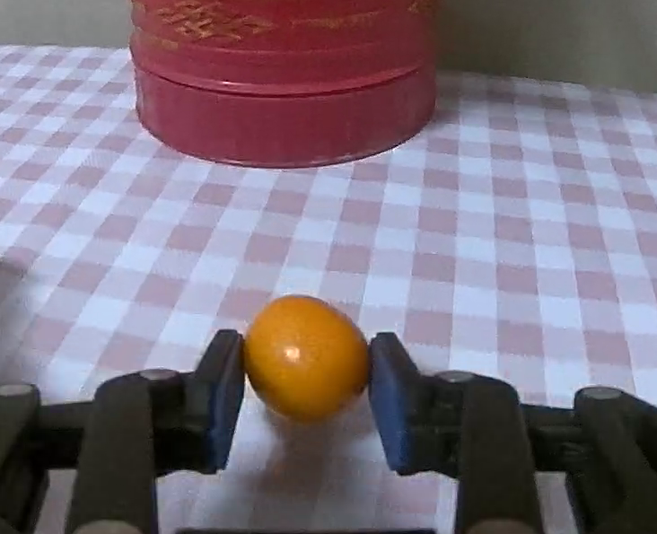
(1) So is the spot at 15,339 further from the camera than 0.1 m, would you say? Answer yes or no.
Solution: yes
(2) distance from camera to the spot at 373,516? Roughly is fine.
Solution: 0.16 m
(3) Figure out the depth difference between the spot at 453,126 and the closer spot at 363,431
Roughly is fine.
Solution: 0.14 m
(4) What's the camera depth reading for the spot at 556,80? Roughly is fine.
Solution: 0.39 m
